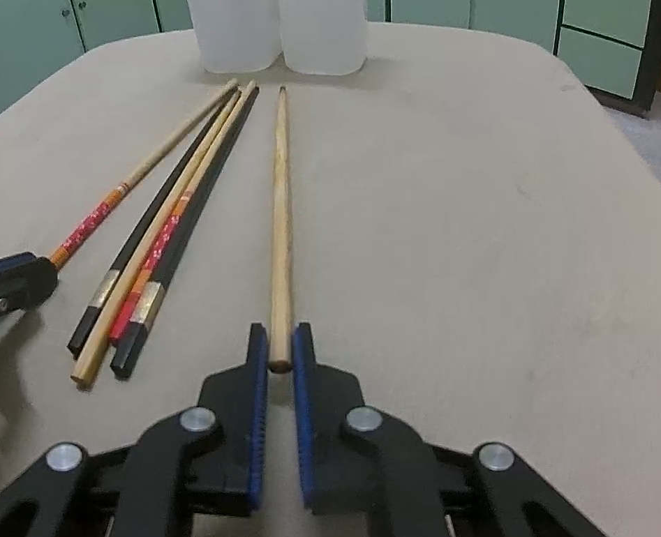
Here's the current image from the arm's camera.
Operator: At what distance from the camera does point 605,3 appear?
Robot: 113.0 centimetres.
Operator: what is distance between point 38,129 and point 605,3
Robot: 177.9 centimetres.
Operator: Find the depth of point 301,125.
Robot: 25.2 centimetres.
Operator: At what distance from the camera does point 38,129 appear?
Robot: 28.4 centimetres.
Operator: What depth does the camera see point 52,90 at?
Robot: 35.0 centimetres.
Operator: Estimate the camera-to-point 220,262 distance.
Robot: 17.2 centimetres.
